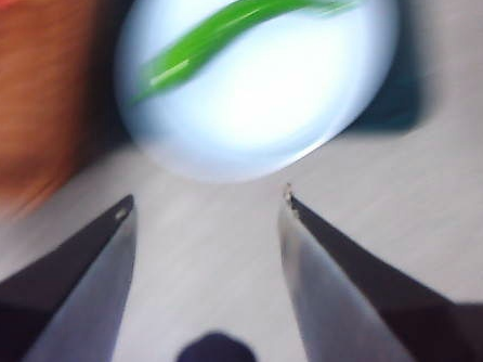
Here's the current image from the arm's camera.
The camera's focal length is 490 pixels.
(1) What is the current distance between the fingertips and the plate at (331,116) (cm)? Round it.
Solution: 23
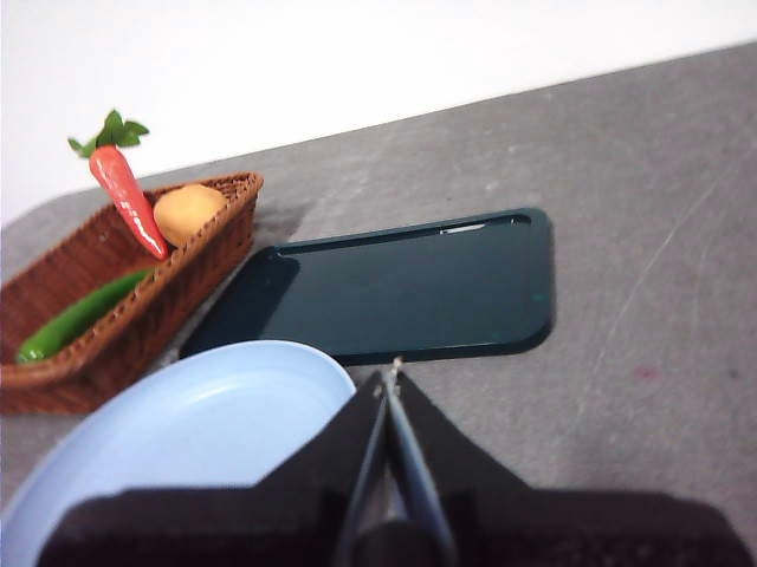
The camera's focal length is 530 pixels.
(2) What is the current distance between the fingertips and the green pepper at (77,317) (cm)? Round it.
Solution: 38
